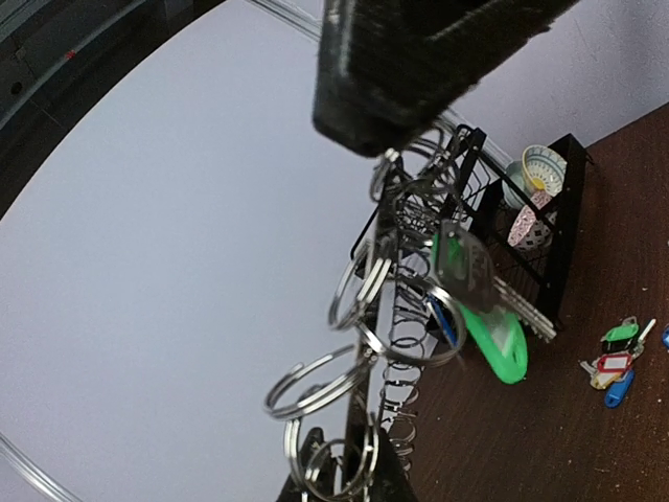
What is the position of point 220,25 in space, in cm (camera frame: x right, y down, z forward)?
(-32.5, -61.4, 73.8)

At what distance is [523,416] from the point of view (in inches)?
15.39

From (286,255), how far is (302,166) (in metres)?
0.20

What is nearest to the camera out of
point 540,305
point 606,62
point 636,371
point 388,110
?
point 388,110

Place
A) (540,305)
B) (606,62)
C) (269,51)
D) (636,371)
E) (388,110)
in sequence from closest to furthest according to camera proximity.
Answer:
1. (388,110)
2. (636,371)
3. (540,305)
4. (606,62)
5. (269,51)

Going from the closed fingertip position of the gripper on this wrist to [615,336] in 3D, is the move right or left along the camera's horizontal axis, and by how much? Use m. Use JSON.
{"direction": "right", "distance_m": 0.318}

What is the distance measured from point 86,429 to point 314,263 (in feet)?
1.88

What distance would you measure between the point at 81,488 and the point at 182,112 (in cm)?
81.8

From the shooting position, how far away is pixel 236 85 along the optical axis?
718mm

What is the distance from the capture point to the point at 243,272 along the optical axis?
0.65 metres

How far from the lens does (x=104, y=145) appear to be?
1.976ft

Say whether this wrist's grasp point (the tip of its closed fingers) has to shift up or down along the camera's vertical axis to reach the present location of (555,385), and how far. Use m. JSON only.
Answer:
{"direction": "down", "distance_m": 0.106}

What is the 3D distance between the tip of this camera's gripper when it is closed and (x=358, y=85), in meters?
0.09

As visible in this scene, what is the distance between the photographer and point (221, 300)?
0.63m

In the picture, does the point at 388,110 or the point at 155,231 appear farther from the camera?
the point at 155,231

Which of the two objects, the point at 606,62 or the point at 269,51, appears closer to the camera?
the point at 606,62

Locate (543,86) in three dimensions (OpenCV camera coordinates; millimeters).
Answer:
(429, -379, 615)

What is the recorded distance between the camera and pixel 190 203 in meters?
0.64

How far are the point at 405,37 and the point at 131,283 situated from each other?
0.68 m

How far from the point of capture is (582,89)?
0.55 meters

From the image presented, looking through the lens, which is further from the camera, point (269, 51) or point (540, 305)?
point (269, 51)

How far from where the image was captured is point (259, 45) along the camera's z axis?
2.489 ft

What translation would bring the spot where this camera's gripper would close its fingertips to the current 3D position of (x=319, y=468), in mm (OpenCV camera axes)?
(-7, -6, -24)

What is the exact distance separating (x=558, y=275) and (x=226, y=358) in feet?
1.88

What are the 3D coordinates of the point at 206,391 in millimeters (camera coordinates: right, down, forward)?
(-254, 239, 584)

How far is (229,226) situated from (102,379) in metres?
0.39

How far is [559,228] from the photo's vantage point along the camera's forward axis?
1.526ft
